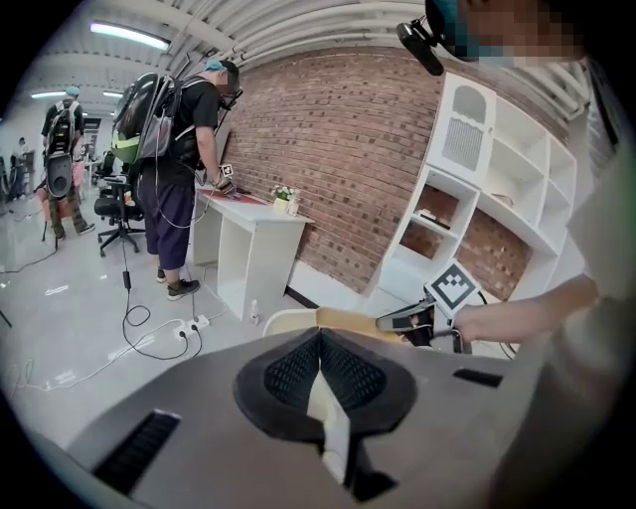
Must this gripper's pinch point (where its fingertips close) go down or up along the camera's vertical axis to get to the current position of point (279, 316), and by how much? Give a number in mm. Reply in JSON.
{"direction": "down", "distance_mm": 111}

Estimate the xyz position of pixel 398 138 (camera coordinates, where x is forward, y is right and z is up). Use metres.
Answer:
(0.813, 0.565, 0.794)

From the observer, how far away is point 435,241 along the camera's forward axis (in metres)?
0.84

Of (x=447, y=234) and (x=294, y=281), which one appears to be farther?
(x=294, y=281)

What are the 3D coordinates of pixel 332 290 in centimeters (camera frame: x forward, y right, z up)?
(122.8, 12.6, -31.6)

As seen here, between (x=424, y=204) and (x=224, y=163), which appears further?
(x=224, y=163)

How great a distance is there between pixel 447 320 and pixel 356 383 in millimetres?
211

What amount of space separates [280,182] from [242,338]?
50.95 inches

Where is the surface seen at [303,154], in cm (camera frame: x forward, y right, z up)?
(114.2, -11.7, 84.1)

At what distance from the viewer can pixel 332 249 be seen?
118.5cm

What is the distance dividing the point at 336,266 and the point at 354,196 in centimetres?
56.1

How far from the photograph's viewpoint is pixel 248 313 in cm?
96.3

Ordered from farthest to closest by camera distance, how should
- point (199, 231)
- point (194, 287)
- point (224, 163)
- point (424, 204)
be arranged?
point (224, 163) → point (199, 231) → point (194, 287) → point (424, 204)

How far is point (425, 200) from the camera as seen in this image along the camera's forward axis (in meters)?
0.82

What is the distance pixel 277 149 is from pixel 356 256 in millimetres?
1227

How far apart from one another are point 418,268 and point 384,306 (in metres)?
0.51

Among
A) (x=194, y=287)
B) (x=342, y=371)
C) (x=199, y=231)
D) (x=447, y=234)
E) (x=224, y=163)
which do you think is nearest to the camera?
(x=342, y=371)

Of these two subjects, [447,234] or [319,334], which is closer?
[319,334]

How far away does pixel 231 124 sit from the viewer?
1488 mm

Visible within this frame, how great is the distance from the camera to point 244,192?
1.39m

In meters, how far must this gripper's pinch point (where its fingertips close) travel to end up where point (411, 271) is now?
0.72

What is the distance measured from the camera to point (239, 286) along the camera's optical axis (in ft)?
3.79

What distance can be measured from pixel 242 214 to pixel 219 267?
21.46 inches

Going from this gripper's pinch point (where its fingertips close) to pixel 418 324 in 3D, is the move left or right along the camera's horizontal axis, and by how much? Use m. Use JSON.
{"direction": "right", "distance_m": 0.168}

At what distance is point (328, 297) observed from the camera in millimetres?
1250

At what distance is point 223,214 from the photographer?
0.84 metres

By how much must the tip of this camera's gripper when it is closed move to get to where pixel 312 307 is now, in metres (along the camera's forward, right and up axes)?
(1.209, -0.052, -0.445)
